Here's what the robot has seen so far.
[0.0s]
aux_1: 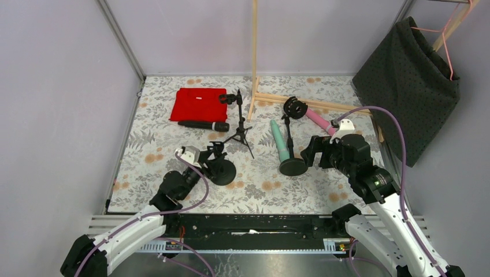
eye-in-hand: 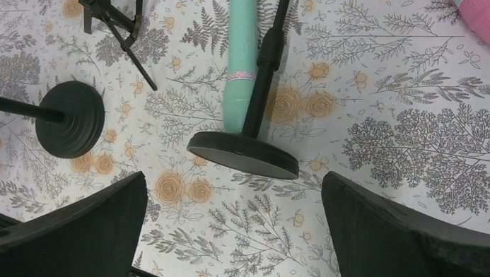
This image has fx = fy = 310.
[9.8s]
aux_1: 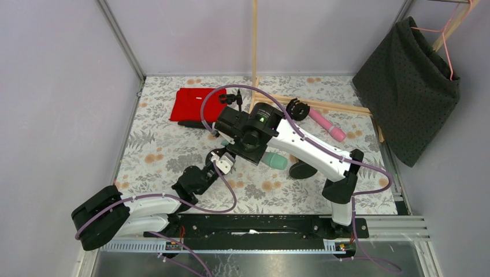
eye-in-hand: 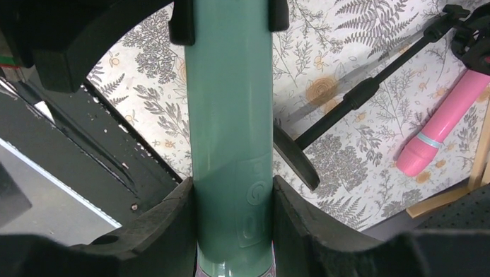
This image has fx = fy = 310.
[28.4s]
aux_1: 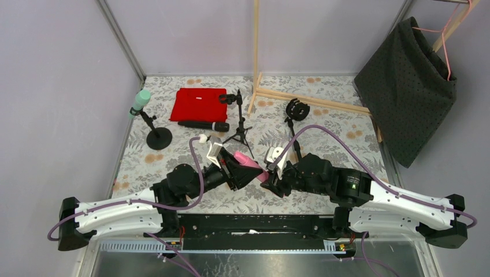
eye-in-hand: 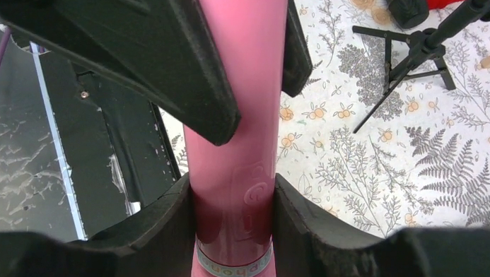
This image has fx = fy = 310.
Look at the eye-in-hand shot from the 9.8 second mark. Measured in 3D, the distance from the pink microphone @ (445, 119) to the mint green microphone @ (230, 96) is 0.476 m.
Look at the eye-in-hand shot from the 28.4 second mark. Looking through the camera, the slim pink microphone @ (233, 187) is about 0.104 m away.
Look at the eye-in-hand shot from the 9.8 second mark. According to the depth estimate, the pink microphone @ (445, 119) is 0.468 m from the camera.
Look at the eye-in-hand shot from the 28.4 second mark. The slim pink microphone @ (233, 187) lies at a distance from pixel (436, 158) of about 0.391 m.
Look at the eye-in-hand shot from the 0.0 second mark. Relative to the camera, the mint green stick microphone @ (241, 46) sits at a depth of 0.341 m.
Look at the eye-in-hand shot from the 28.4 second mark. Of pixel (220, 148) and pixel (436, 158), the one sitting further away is pixel (436, 158).
